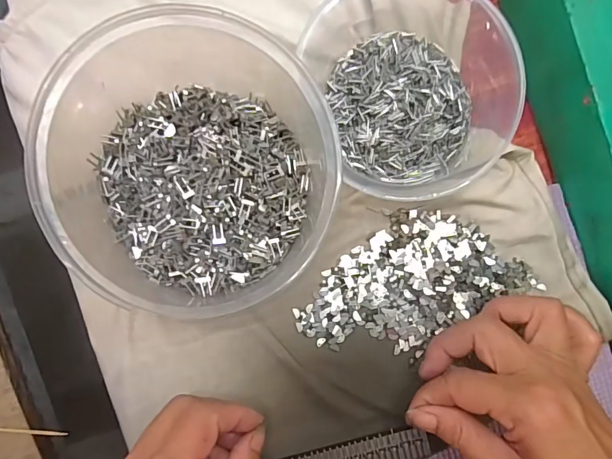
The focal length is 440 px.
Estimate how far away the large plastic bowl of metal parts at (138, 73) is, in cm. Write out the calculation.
Endpoints: (24, 162), (341, 162)
Actual size ≈ 16.7 cm
Size in pixels = 341 − 24 = 317 px
Distance from the camera = focal length × actual size / size in pixels = 440 × 16.7 / 317 = 23.2 cm
